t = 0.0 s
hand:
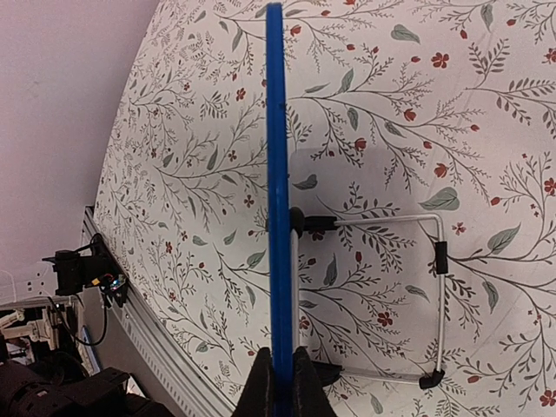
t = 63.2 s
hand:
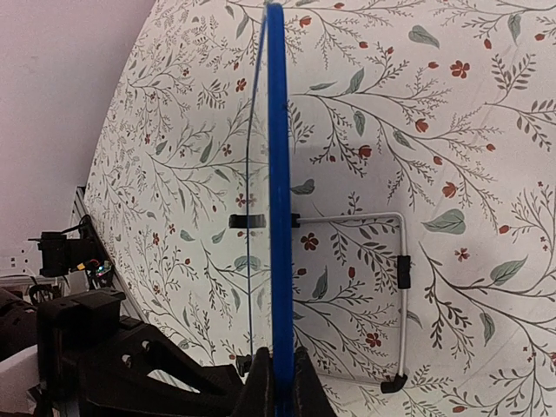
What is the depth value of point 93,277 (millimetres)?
531 mm
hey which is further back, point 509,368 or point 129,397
point 509,368
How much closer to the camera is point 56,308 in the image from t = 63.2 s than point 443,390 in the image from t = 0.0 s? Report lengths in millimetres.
101 mm
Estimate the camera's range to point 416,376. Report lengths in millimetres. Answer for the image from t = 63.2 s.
200 mm
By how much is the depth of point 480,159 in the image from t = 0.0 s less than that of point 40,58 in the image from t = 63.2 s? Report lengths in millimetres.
233 mm
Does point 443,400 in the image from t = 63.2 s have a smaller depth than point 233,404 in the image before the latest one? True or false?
true
